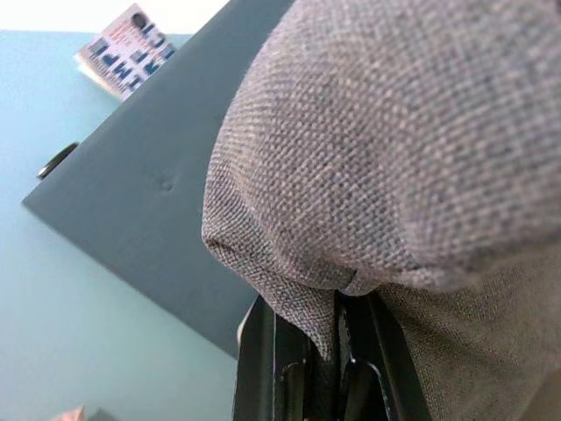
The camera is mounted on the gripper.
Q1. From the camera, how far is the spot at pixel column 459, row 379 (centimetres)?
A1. 9.8 cm

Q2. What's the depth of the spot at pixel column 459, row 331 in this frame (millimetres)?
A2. 95 mm

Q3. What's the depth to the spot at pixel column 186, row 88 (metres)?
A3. 0.818 m

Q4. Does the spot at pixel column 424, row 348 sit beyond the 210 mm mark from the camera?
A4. no

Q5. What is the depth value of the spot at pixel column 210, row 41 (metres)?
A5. 0.847 m

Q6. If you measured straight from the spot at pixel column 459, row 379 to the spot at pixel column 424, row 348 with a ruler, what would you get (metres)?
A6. 0.016 m

